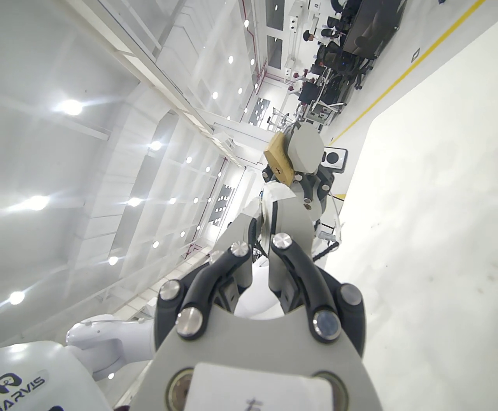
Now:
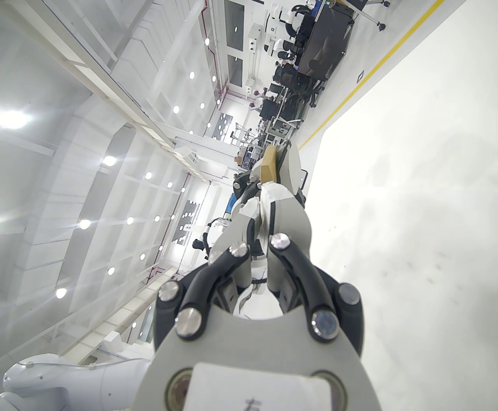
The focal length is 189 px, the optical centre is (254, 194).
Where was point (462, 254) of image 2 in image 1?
out of view
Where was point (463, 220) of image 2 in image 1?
out of view
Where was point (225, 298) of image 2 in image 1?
on the gripper
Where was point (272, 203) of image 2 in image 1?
moved
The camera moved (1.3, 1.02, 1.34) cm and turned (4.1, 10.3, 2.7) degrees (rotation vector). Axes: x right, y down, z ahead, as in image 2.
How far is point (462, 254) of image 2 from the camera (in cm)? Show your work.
Match in image 1: out of view, so can't triangulate
Depth by eye ≈ 17.7 cm
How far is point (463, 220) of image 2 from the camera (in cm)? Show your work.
Match in image 1: out of view, so can't triangulate
Depth by eye ≈ 18.5 cm
